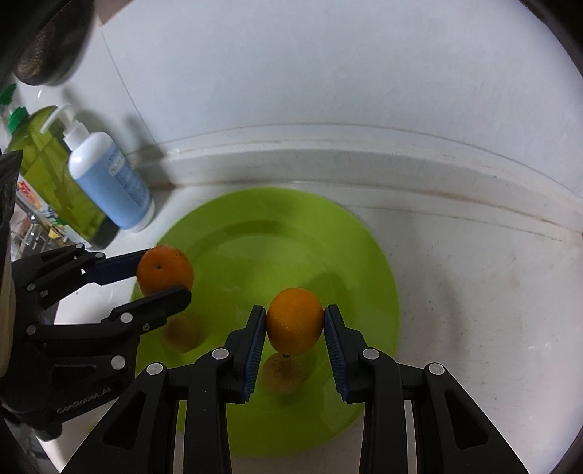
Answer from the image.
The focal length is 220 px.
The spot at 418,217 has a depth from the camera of nineteen centimetres.
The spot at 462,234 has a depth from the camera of eighteen centimetres.
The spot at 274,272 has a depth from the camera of eighteen centimetres.
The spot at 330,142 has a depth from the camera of nineteen centimetres.
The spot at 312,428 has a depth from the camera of eleven centimetres.
